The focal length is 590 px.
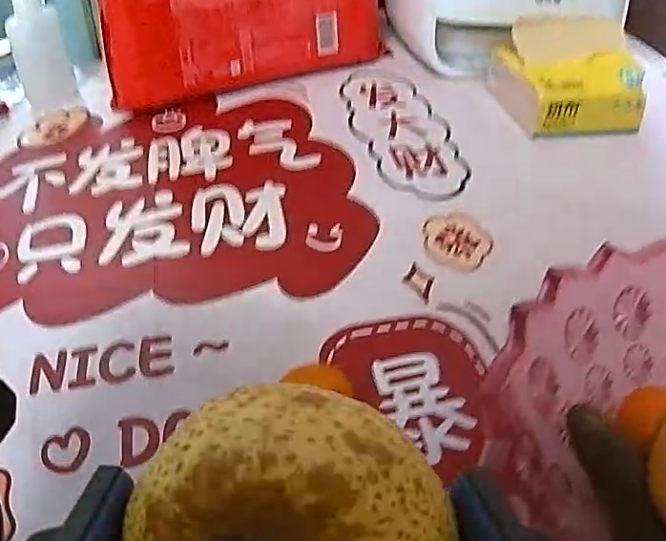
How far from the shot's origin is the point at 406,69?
1.954ft

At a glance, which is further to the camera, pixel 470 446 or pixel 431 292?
pixel 431 292

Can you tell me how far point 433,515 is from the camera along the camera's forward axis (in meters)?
0.094

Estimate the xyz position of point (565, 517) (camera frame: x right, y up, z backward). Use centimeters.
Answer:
(10.9, -11.1, -23.6)

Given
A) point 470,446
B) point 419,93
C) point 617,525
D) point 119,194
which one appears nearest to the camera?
point 617,525

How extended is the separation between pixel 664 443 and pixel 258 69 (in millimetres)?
478

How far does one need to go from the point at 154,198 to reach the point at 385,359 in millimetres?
226

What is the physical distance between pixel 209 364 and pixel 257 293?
0.060 metres

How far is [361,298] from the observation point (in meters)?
0.362

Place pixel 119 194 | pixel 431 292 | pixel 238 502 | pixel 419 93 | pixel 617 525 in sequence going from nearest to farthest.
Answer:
pixel 238 502 < pixel 617 525 < pixel 431 292 < pixel 119 194 < pixel 419 93

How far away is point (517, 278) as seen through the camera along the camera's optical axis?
37.6 centimetres

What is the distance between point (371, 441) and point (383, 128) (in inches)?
17.30

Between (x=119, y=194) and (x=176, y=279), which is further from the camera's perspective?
(x=119, y=194)

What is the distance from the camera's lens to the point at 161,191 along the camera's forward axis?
1.451ft

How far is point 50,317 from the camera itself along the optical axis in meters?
0.348

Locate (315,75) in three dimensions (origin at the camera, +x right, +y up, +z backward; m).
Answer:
(-0.016, 0.202, -0.581)

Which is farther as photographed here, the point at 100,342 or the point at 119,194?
the point at 119,194

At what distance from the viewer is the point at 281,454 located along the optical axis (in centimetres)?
9.0

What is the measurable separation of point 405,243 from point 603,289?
0.479 feet

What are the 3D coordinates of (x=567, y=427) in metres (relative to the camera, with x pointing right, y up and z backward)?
(0.113, -0.073, -0.255)

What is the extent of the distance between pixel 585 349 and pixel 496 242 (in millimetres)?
132

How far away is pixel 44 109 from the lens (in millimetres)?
558

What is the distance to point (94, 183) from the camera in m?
0.454
